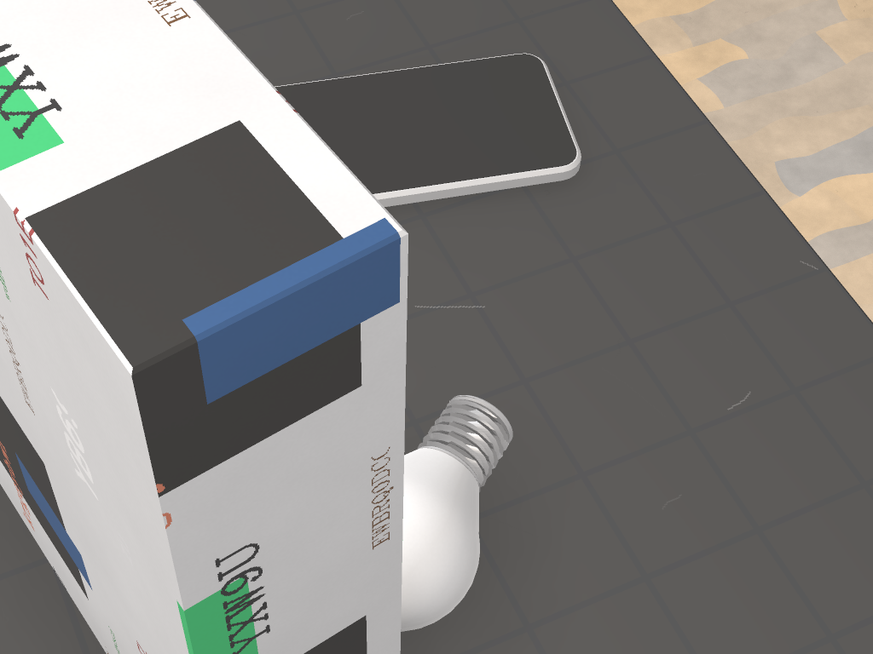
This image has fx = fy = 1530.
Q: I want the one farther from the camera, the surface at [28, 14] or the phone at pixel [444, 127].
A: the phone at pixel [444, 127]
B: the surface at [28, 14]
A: A
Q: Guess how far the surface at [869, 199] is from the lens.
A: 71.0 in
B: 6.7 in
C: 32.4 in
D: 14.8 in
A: A
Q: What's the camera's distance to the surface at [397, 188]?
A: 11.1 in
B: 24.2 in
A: B
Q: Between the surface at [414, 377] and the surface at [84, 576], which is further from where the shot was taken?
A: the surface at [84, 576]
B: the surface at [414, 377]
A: B
